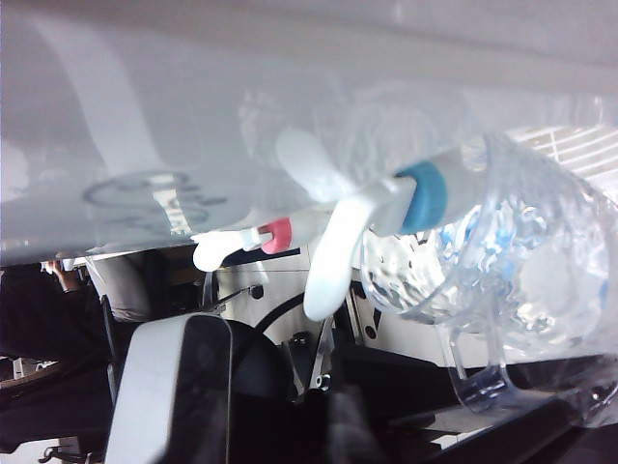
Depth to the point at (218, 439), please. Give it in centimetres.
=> About 8.3 centimetres.
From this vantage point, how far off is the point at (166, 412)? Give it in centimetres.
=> About 11.6 centimetres.
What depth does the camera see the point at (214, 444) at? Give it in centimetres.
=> About 8.1 centimetres.
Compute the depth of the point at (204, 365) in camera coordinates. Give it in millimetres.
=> About 131 millimetres.
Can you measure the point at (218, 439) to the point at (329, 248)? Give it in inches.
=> About 2.7 inches.
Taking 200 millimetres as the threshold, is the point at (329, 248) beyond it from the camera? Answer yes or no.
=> No.
